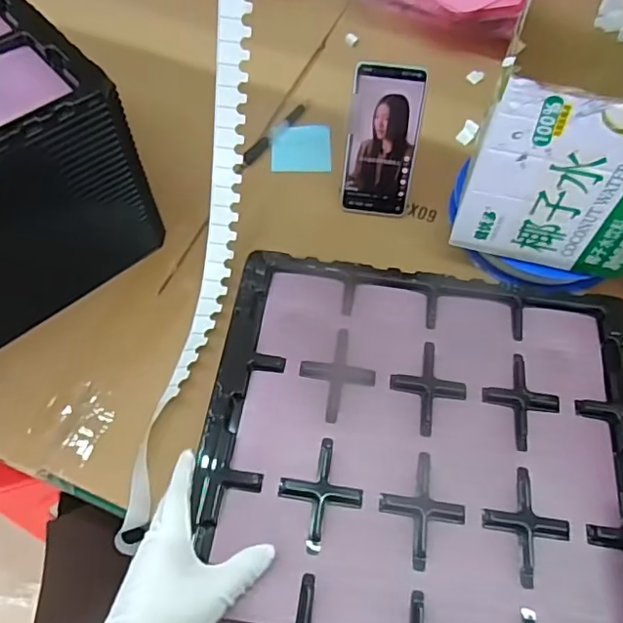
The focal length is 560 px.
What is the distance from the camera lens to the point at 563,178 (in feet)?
1.585

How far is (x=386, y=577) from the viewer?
16.58 inches

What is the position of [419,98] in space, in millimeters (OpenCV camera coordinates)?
(115, -227, 587)

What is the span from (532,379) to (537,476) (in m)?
0.086

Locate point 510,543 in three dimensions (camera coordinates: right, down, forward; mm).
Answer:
(155, 181, 432)

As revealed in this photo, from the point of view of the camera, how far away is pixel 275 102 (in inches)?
29.85

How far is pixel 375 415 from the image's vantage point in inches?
19.02

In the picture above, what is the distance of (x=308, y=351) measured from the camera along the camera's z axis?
20.15 inches

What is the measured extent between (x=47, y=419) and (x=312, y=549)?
0.288m

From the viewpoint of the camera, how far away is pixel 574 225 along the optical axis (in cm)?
52.5

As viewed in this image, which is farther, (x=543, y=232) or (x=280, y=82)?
(x=280, y=82)

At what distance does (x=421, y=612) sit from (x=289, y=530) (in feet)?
0.373

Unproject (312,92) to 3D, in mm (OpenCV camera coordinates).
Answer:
(2, -306, 772)

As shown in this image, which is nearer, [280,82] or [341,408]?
[341,408]

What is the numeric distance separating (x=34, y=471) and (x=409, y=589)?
0.349m

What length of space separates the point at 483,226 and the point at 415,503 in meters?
0.280

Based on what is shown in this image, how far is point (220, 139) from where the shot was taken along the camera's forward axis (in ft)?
1.843

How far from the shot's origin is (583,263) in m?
0.563

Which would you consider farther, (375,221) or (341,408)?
(375,221)

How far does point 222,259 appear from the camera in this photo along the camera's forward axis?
59.9 centimetres

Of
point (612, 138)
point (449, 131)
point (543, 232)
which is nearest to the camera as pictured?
point (612, 138)

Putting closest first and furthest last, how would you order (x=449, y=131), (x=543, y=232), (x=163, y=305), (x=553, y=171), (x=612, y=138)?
(x=612, y=138) → (x=553, y=171) → (x=543, y=232) → (x=163, y=305) → (x=449, y=131)

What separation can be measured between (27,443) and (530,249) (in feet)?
1.730
